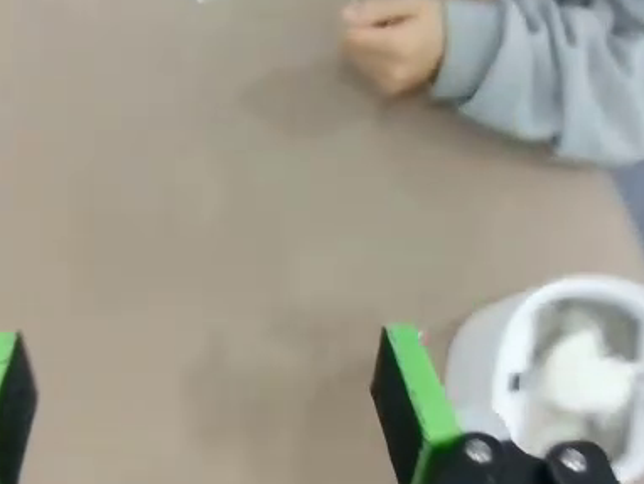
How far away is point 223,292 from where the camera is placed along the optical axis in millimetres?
493

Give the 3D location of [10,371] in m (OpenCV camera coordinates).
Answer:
(-0.064, 0.028, 0.114)

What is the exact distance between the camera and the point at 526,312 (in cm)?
36.3

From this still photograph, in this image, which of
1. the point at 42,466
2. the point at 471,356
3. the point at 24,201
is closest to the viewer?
the point at 471,356

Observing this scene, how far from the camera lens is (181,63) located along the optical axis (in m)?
0.528

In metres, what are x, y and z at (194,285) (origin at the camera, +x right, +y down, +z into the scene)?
(-0.103, 0.037, 0.494)

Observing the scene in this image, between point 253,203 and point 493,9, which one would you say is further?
point 253,203

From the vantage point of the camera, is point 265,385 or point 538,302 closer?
point 538,302

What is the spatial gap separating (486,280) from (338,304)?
0.412 ft

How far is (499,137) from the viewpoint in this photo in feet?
1.719

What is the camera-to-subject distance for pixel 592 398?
0.369 m

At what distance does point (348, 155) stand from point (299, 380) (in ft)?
0.624

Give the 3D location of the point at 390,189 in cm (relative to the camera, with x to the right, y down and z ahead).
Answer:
(5.8, -4.3, 51.2)

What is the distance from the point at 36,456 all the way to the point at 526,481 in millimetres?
479

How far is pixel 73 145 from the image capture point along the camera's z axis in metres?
0.512

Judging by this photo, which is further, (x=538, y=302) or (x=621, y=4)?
(x=621, y=4)

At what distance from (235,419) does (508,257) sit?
261 mm

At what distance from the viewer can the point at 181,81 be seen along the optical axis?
0.525m

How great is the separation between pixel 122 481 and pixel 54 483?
0.061 metres

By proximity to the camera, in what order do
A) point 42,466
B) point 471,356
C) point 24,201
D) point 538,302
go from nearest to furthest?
point 538,302 < point 471,356 < point 42,466 < point 24,201

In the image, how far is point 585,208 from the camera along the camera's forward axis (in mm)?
516

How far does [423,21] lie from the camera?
1.434 feet

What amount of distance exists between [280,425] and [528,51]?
35.3 cm
